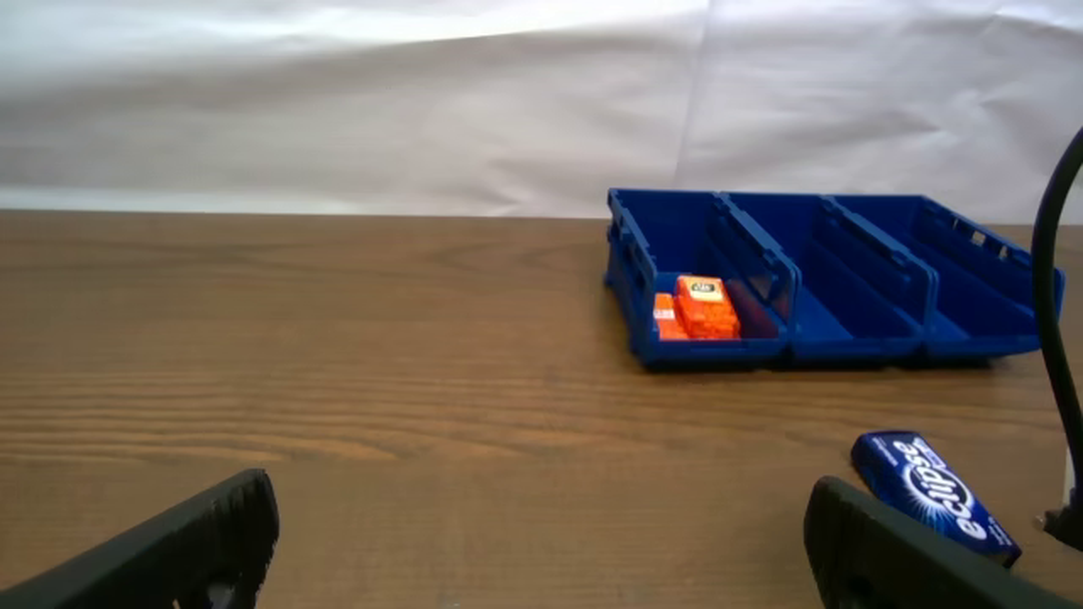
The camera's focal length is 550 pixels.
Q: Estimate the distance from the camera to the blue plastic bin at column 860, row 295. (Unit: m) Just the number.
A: 0.432
